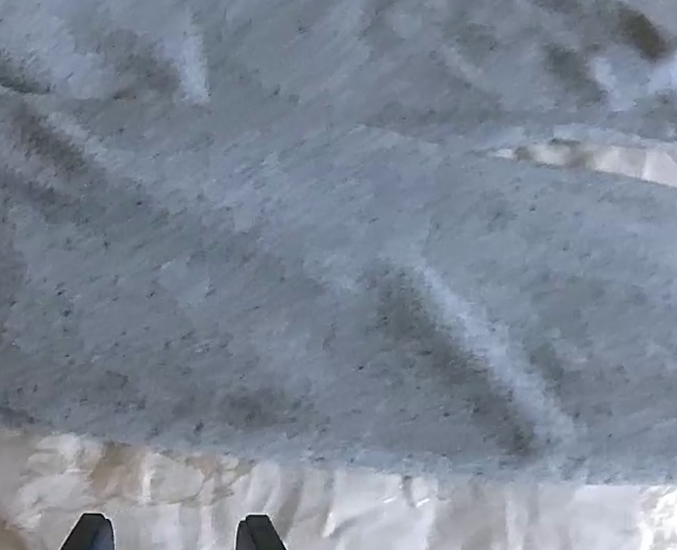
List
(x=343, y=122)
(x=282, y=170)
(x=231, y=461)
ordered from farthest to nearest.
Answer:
(x=343, y=122) > (x=282, y=170) > (x=231, y=461)

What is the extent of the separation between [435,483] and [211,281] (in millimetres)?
118

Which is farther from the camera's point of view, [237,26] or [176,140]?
[237,26]

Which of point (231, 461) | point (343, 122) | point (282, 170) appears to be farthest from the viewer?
point (343, 122)

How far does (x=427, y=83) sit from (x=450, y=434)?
207 mm

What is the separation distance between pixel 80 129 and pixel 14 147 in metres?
0.032

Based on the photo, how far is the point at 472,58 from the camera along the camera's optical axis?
43.4 cm

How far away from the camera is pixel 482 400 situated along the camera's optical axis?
308 mm

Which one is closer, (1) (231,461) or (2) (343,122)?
(1) (231,461)

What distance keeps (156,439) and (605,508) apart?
0.181 meters

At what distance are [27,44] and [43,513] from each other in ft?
0.914

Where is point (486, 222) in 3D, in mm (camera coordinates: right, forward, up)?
(69, 357, 25)

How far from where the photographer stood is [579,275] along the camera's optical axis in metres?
0.352

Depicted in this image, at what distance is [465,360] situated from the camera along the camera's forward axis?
1.040ft

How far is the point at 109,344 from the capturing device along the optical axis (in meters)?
0.288

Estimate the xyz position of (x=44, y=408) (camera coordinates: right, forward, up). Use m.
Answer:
(-0.109, 0.273, -0.049)

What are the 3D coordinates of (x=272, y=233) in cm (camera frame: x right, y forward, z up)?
(-2.7, 32.2, 1.7)

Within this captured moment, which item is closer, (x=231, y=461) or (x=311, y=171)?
(x=231, y=461)

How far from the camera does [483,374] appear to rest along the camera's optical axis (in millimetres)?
316

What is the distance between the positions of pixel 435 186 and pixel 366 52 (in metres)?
0.115

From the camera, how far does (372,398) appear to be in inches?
11.71

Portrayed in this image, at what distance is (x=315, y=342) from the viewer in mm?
304

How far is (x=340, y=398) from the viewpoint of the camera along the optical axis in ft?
0.966
